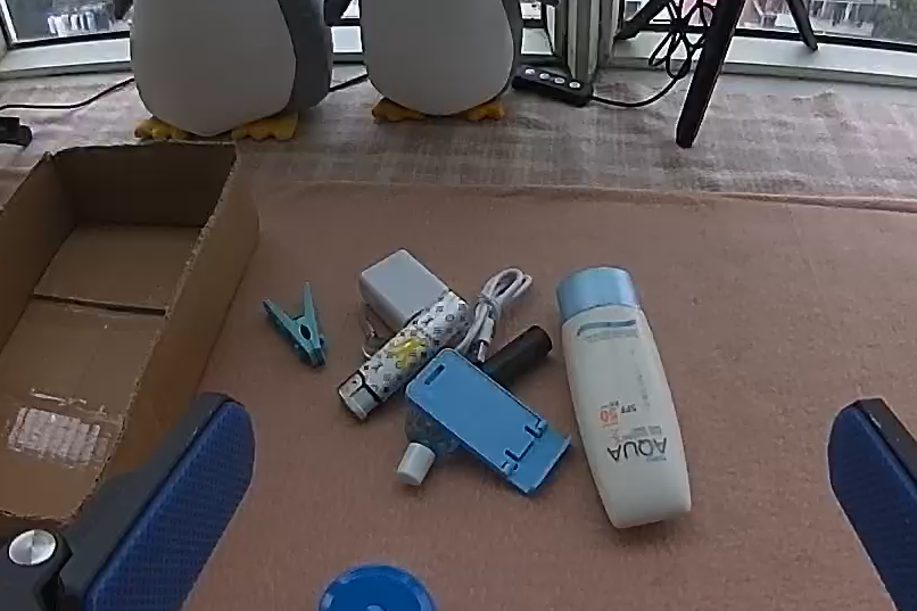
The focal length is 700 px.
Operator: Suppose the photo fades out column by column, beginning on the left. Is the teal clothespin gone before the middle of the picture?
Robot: yes
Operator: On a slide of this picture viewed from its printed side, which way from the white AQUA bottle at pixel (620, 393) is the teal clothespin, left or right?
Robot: left
